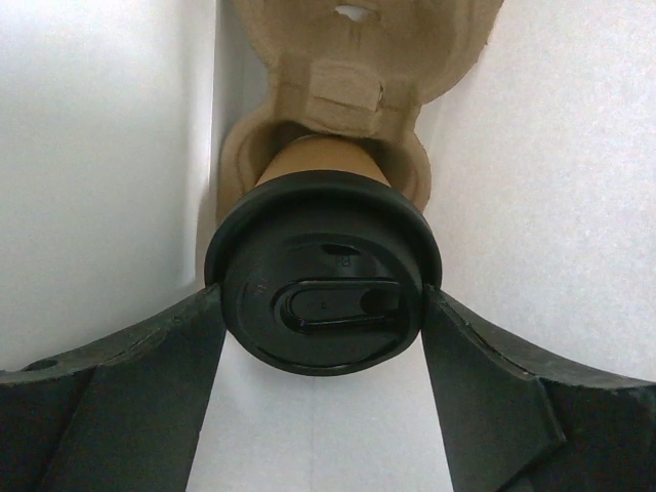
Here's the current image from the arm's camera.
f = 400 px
Input: In this image, is the black lid at (x=324, y=258) less than 0.05 meters from the tips of the fingers? (yes/no)
Output: Yes.
